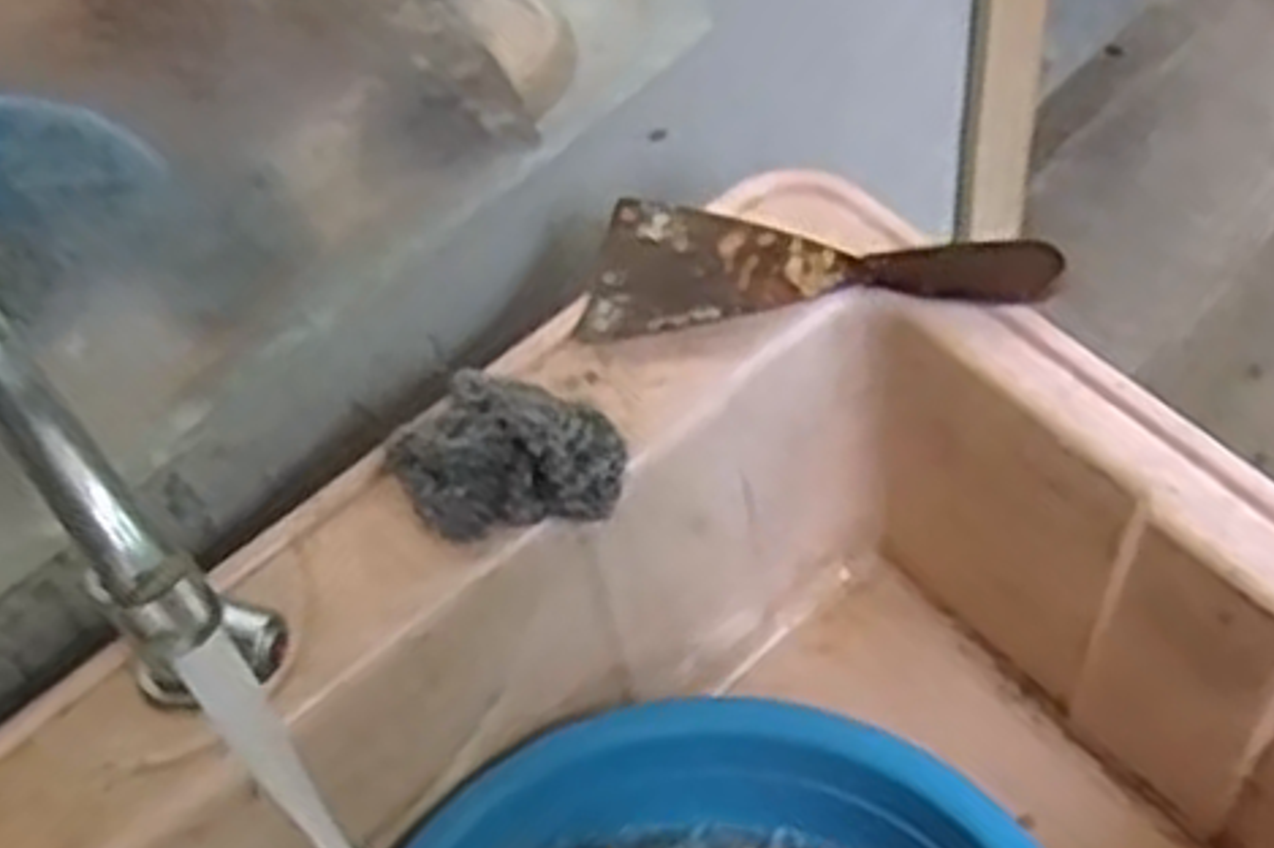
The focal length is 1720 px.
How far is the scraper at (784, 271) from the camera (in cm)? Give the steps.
Edges: (592, 274), (1064, 274)
True span ≈ 21.8 cm
Span in pixels = 1064 − 592 = 472 px
Distance from the camera = focal length × true span ÷ span in pixels = 1720 × 21.8 ÷ 472 = 79.4 cm
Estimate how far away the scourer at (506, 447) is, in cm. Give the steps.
Edges: (384, 456), (628, 457)
True span ≈ 10.7 cm
Span in pixels = √((628 − 384)² + (457 − 456)²) = 244 px
Distance from the camera = focal length × true span ÷ span in pixels = 1720 × 10.7 ÷ 244 = 75.4 cm
